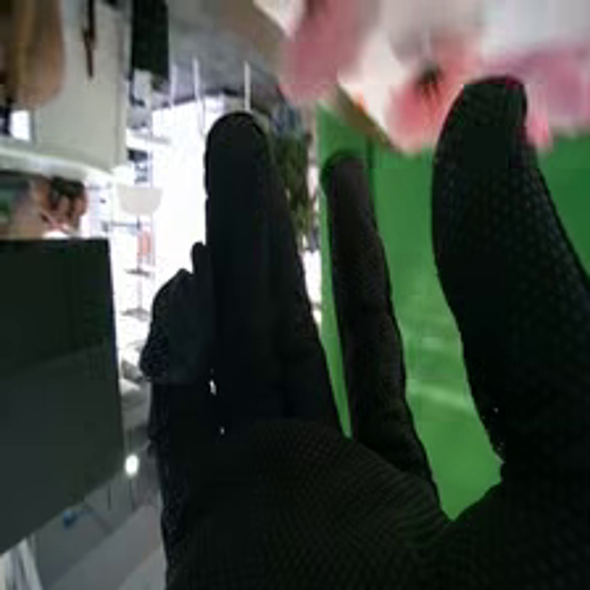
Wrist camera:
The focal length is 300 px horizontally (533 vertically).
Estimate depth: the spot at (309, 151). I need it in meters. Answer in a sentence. The camera sees the spot at (309, 151) at a depth of 3.075 meters.
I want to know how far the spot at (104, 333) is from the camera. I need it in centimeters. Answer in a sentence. The camera sees the spot at (104, 333) at a depth of 76.2 centimeters.
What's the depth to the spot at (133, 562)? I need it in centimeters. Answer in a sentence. Looking through the camera, the spot at (133, 562) is about 274.0 centimeters away.
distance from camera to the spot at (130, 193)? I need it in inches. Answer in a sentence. The camera sees the spot at (130, 193) at a depth of 106.7 inches.
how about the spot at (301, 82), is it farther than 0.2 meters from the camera No
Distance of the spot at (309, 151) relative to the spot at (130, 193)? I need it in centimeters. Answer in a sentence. Between the spot at (130, 193) and the spot at (309, 151), the distance is 172.2 centimeters.
